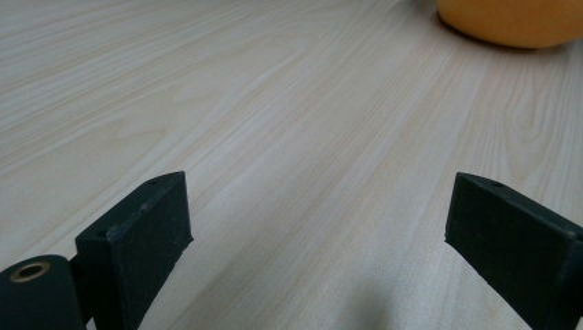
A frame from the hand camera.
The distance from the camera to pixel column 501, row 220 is 68 mm.
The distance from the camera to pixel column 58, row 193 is 127 mm.
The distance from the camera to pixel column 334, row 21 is 255 mm.
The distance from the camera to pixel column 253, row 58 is 206 mm.
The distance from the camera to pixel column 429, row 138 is 176 mm.
